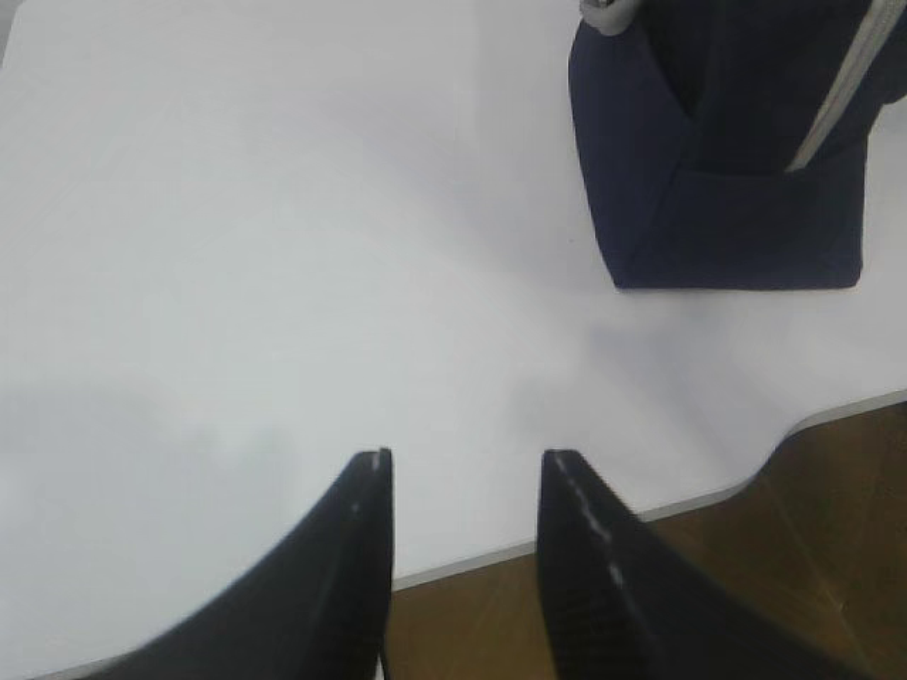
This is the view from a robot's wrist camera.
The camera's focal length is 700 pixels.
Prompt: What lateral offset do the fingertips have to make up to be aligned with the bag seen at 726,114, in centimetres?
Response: Right by 12.0 centimetres

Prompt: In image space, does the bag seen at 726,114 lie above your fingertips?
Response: Yes

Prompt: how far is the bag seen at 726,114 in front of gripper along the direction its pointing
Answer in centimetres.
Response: ~22.9 centimetres

